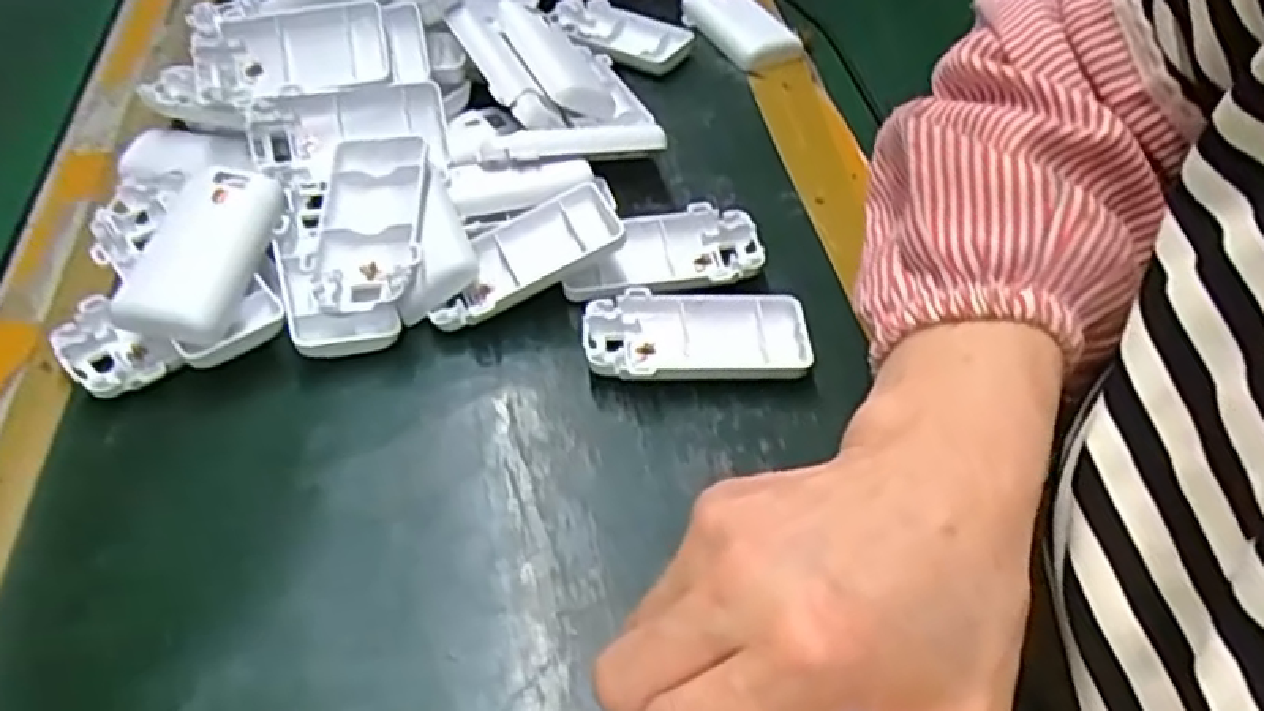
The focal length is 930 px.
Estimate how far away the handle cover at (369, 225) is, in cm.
41.4
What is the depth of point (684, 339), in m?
0.391
